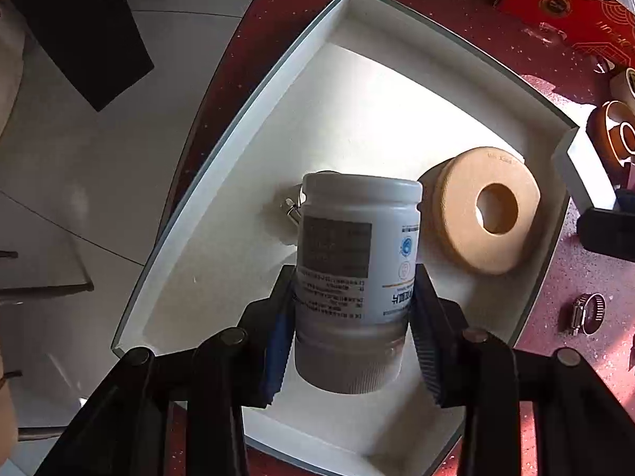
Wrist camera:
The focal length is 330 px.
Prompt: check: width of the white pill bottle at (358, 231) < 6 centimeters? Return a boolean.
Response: True

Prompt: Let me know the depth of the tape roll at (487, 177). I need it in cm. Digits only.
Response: 19.6

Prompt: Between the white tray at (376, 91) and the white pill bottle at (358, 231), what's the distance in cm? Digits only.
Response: 15.4

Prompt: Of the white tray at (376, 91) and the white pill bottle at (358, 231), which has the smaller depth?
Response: white pill bottle

